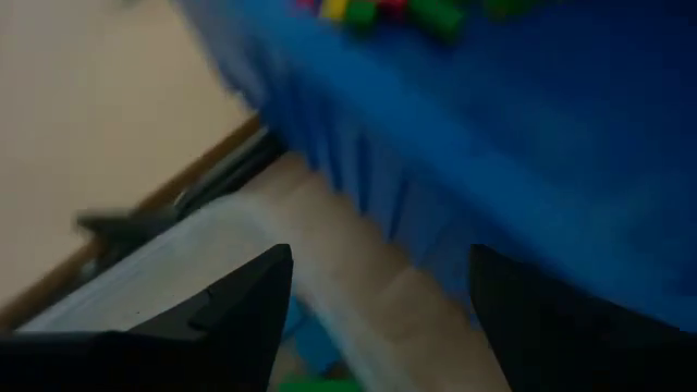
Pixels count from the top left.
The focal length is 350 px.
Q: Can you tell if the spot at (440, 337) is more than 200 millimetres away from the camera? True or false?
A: true
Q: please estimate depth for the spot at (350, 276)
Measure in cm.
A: About 30.9 centimetres.
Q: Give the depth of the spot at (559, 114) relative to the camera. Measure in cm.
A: 33.8 centimetres or so.
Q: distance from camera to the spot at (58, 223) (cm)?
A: Maybe 36.9 centimetres.
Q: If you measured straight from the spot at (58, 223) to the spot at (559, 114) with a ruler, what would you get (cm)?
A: Around 52.3 centimetres, point to point.
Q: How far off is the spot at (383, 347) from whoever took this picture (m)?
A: Approximately 0.283 metres.
